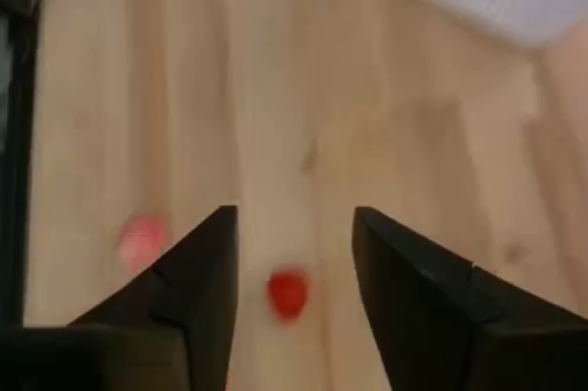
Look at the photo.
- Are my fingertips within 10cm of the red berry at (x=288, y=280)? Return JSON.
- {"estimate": false}
